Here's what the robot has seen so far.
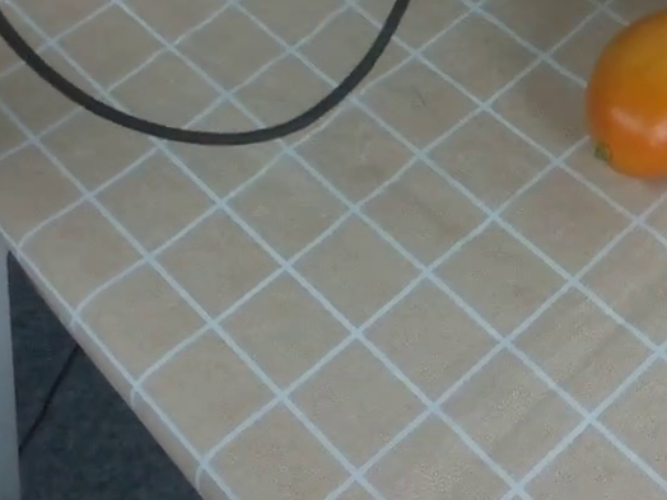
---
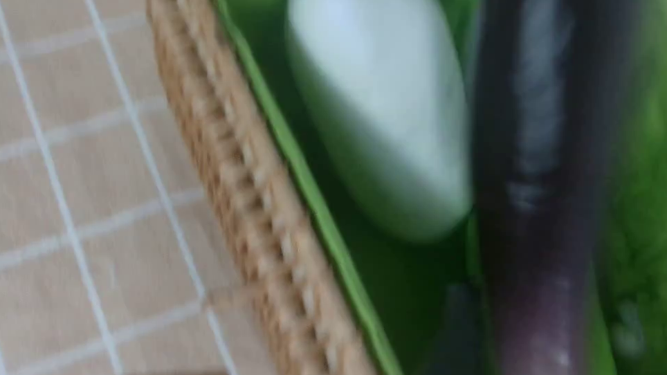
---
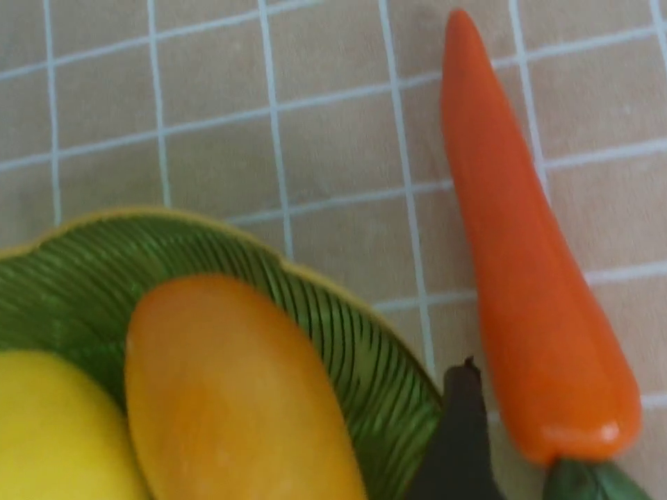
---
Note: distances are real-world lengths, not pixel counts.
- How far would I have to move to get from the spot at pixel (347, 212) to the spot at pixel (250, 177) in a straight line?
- About 4.4cm
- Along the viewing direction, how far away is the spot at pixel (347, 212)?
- About 24.7cm
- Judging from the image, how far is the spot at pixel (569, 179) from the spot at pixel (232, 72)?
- About 14.5cm
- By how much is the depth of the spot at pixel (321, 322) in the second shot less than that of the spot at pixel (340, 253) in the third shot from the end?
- 36.1cm
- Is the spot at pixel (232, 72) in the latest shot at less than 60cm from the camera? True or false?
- True
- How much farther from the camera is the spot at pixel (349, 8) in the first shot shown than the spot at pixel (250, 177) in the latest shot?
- 32.6cm
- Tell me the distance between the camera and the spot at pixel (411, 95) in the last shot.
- About 24.9cm
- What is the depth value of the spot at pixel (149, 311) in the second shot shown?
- About 27.9cm
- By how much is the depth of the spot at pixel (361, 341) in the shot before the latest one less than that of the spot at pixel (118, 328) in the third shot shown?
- 8.2cm
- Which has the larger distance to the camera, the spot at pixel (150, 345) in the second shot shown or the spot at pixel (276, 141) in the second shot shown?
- The spot at pixel (150, 345) in the second shot shown
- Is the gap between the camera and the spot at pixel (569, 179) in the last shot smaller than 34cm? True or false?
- True
